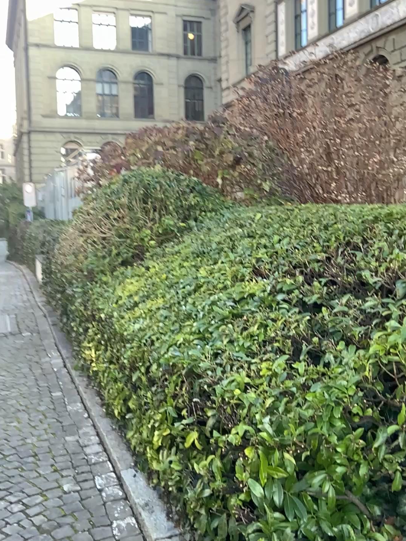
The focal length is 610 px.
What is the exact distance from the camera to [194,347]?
3087 millimetres

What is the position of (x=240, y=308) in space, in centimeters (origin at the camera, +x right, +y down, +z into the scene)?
(20, 20, 327)

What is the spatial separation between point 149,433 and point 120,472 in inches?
19.8

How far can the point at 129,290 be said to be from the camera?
4.90 meters

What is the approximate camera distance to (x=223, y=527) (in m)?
2.47

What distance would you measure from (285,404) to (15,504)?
1882 millimetres

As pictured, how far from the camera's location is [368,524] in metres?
2.23

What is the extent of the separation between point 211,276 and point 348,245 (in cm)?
99

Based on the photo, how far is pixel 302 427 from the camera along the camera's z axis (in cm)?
214

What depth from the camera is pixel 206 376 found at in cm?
276

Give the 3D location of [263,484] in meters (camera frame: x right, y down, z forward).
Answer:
(0.22, 0.77, 2.23)

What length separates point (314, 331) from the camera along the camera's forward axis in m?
2.66

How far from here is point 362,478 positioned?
216 centimetres

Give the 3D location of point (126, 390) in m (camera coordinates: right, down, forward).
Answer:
(-0.49, 0.77, 3.94)

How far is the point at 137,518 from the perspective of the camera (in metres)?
3.11
